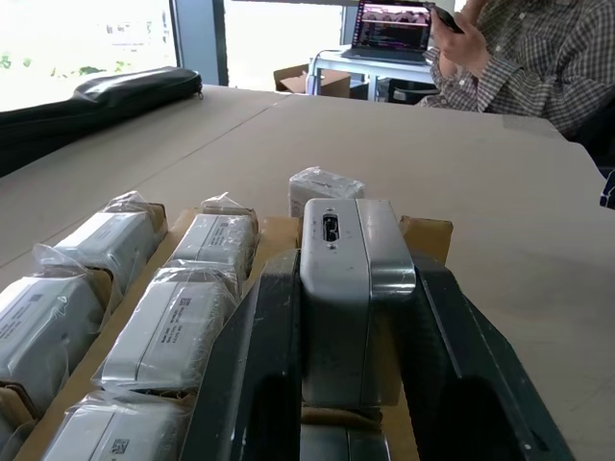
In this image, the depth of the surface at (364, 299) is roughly 0.07 m.
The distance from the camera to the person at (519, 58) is 0.81 m.
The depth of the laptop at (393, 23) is 1.30 m.
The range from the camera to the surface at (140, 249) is 0.16 m.
